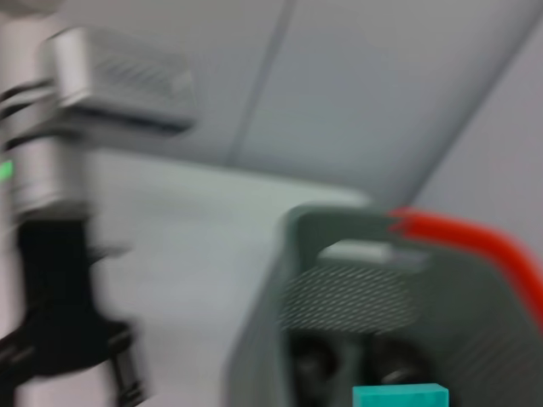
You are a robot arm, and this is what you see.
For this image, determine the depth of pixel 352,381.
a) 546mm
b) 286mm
a) 546mm
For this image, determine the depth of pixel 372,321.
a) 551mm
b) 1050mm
a) 551mm
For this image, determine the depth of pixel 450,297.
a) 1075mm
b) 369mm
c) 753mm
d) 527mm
d) 527mm
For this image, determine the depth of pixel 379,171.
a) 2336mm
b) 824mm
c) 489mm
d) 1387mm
b) 824mm
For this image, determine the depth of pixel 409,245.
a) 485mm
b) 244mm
a) 485mm
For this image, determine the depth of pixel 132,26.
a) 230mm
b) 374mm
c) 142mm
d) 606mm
d) 606mm
